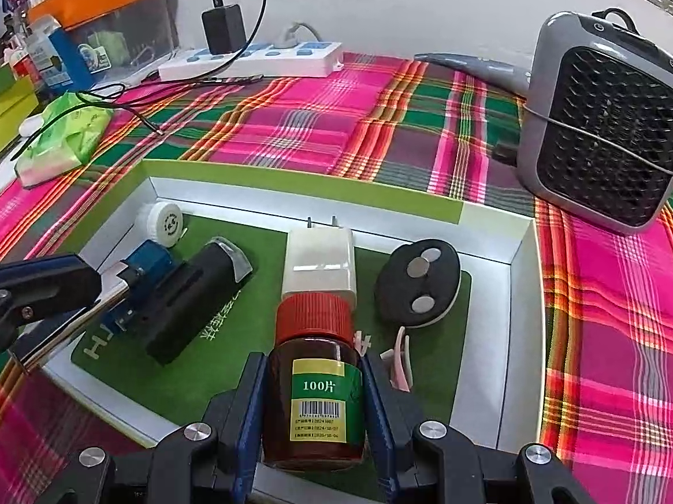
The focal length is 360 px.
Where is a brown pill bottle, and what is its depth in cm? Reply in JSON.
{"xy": [313, 406], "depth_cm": 9.3}
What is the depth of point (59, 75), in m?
0.463
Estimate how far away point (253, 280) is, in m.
0.179
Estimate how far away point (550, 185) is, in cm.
18.2
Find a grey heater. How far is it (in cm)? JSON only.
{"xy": [573, 141], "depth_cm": 15.5}
